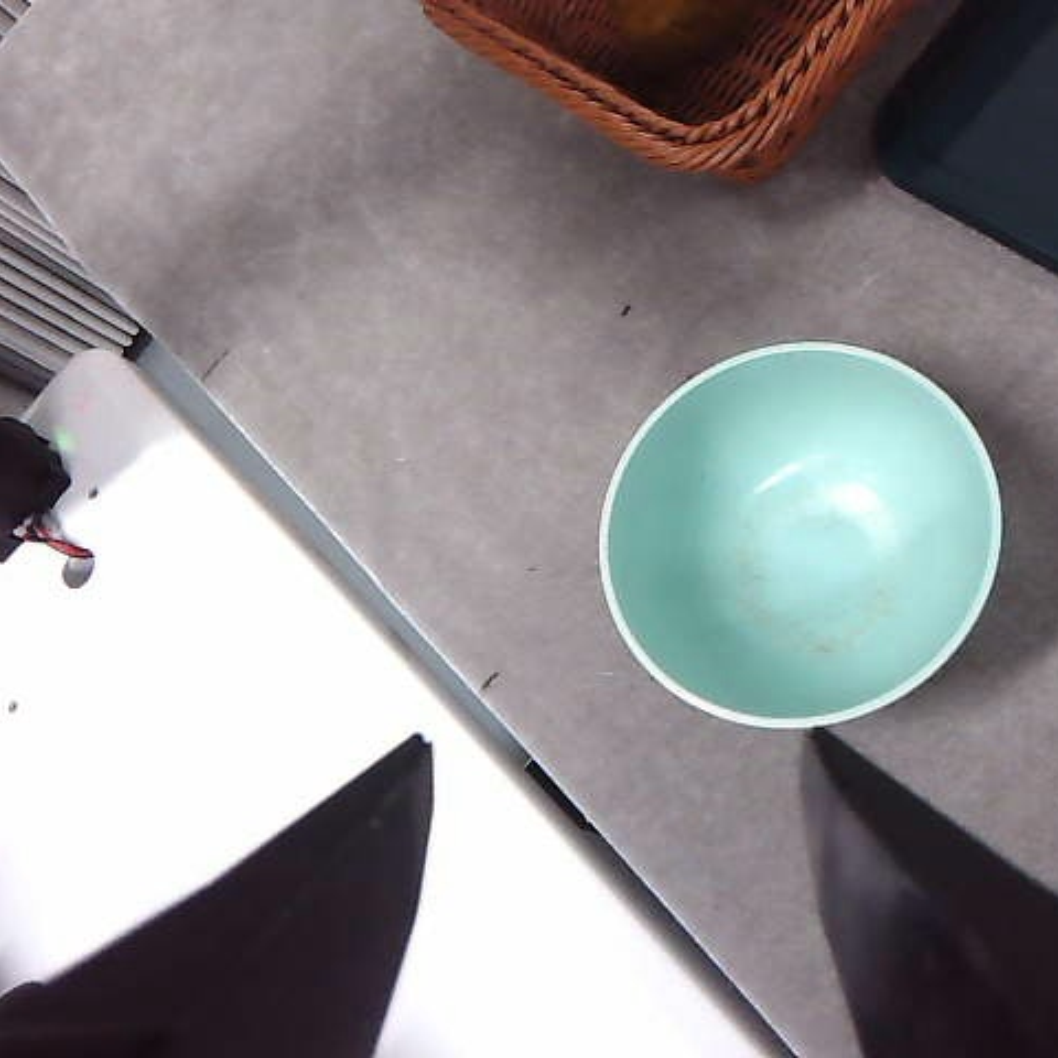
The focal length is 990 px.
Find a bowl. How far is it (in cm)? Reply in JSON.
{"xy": [803, 516], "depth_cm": 34.6}
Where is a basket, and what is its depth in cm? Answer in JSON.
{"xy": [783, 82], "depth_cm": 33.1}
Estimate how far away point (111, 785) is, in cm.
43.0
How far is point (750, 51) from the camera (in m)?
0.410
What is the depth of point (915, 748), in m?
0.320
